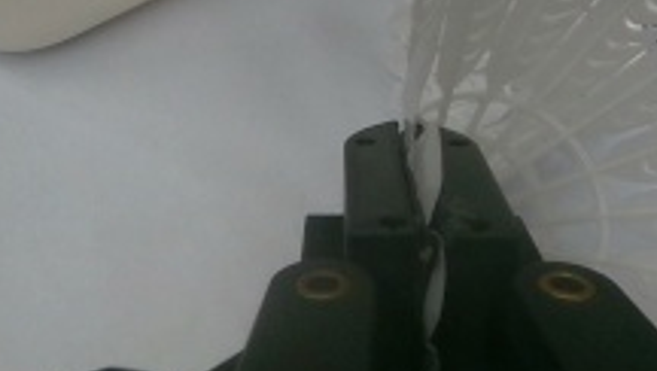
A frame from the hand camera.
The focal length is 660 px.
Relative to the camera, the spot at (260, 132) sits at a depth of 195 millimetres.
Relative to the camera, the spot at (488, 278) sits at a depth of 78 millimetres.
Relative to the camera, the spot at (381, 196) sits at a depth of 89 millimetres.
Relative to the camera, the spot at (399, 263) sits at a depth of 81 millimetres.
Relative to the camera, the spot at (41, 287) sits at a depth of 178 millimetres.
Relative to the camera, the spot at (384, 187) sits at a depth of 91 millimetres.
